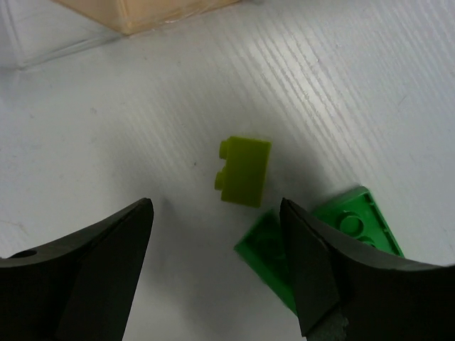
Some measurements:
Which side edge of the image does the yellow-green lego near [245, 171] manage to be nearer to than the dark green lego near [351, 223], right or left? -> Left
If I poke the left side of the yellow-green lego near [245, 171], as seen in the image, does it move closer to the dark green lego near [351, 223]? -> Yes
